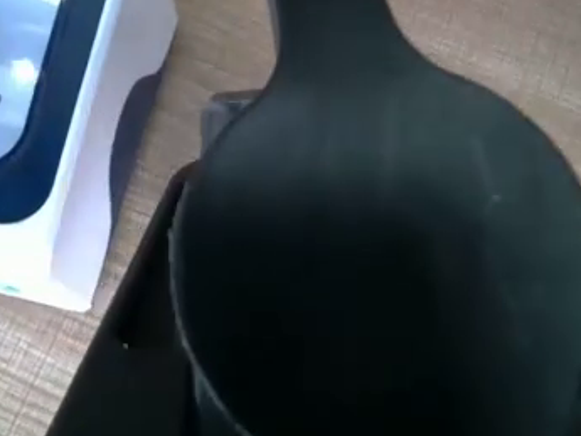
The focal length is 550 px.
Query: how far away is the surface at <501, 46> from the camera in this shot
In centimetres, please. Return JSON.
Result: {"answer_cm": 20.8}
Query: how far away is the surface at <29, 347> from the camera in this shot
In centimetres, please. Return JSON.
Result: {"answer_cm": 16.3}
Query: how far away is the surface at <442, 14> from the camera in this shot
In centimetres, please. Return JSON.
Result: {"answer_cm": 20.8}
Query: how far away is the surface at <59, 349> from the camera in this shot
In centimetres, please. Return JSON.
Result: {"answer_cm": 16.4}
Query: how far away is the surface at <10, 73> from the camera in this shot
In centimetres, please. Return JSON.
Result: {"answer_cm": 11.9}
